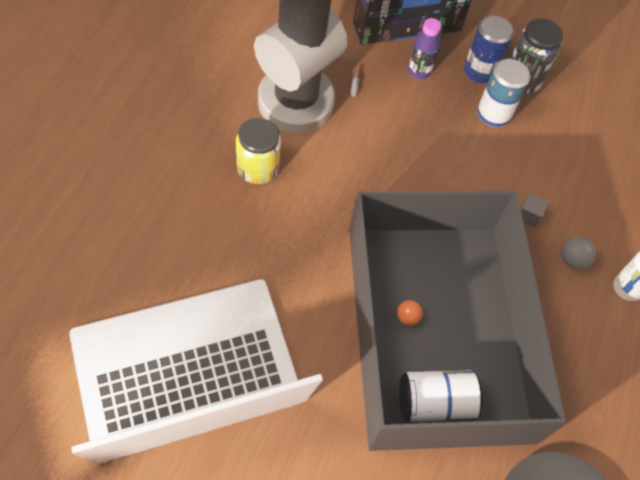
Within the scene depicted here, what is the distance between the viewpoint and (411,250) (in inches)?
52.40

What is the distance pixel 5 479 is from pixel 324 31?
0.829m

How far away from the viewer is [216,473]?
112.9 centimetres

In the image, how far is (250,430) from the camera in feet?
3.815

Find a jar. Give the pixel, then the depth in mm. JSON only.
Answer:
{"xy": [258, 150], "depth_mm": 1286}

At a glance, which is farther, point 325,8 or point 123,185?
point 123,185

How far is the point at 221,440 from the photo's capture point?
3.780 feet

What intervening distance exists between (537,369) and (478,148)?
460mm

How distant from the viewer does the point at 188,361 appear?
3.918 feet

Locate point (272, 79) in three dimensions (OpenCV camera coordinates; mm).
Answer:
(-82, -277, 1350)

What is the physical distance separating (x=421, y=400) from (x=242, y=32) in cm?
82.0

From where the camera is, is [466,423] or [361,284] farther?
[361,284]

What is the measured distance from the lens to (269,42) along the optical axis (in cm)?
128.1

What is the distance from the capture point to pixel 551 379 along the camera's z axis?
1118mm

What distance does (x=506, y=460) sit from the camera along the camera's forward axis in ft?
3.846

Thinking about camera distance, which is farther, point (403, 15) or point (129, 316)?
point (403, 15)

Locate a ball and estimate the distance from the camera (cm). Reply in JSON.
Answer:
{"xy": [578, 252], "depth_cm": 130.0}

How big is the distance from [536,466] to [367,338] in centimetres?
31.3

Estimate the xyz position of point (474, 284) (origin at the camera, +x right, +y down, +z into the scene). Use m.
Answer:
(0.259, 0.074, 1.309)
